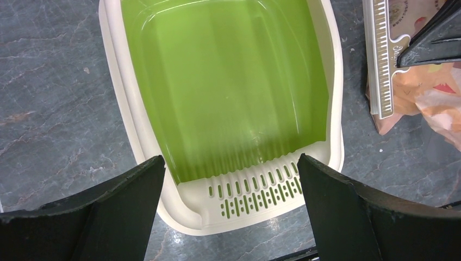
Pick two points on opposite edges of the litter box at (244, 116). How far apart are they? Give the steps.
Actual size: about 26.3 cm
Opposite edges: (122, 118), (340, 115)
Size in pixels = sqrt((340 - 122)^2 + (118 - 115)^2) = 218 px
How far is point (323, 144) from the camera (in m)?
0.325
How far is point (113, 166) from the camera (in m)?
0.360
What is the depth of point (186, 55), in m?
0.373
